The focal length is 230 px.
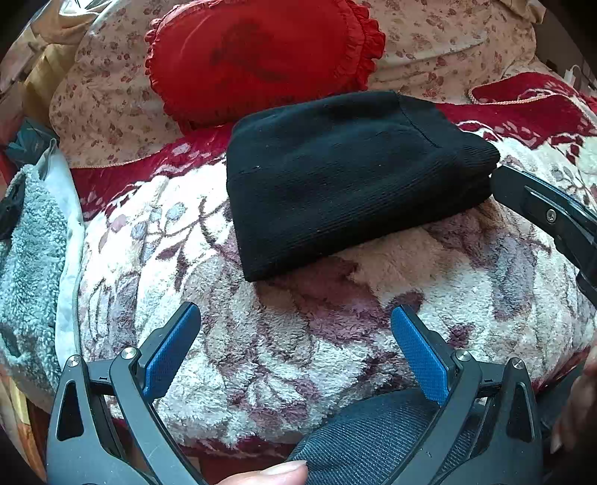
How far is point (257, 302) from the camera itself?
0.150 meters

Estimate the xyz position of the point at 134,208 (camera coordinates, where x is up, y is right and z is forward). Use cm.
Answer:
(4.5, -20.6, 24.0)

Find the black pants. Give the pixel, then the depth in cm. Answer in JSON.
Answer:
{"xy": [347, 175], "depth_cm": 13.2}

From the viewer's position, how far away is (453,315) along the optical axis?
0.118 meters

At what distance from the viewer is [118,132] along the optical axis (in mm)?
401

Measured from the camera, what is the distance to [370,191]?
0.123 m

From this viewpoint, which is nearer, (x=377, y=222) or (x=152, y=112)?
(x=377, y=222)

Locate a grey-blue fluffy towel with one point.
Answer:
(26,269)

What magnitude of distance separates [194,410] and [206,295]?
9.3 centimetres

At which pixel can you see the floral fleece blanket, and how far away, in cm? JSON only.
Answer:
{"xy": [373, 299], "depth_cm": 13.4}

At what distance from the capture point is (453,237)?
14.3 cm

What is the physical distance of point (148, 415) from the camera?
3.9cm

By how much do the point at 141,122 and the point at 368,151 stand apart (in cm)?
53.7

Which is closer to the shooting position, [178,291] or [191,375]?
[191,375]

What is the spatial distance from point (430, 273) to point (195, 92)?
0.403 m

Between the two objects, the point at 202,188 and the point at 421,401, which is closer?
the point at 421,401

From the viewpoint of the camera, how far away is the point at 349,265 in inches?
5.80

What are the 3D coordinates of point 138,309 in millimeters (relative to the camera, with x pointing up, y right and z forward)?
(-60, -142, 167)

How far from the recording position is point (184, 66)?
0.256 m

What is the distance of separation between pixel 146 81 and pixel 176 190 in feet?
1.324
